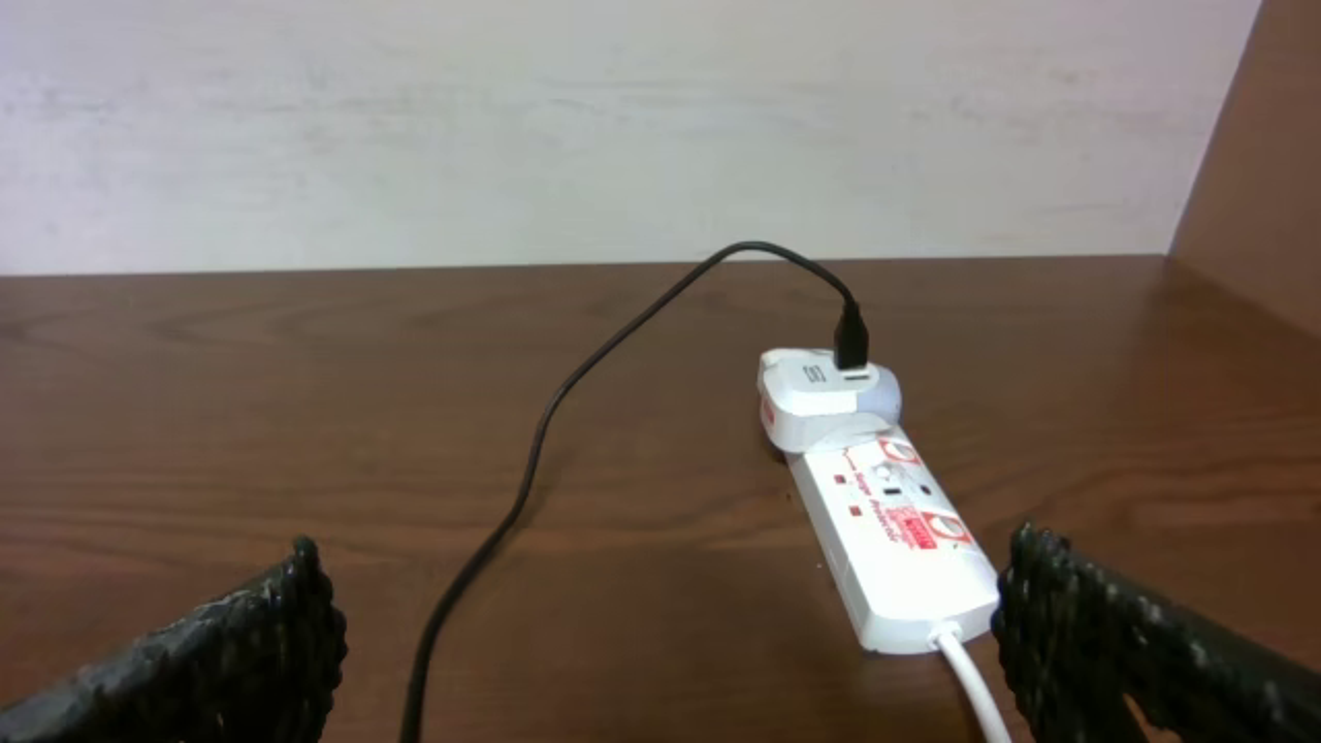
### How much jaw opening does the white adapter block at (911,566) require in cm? A rough figure will do.
6 cm.

### Give me the depth of the white adapter block at (911,566). I need it in cm. A rough figure will do.
28 cm.

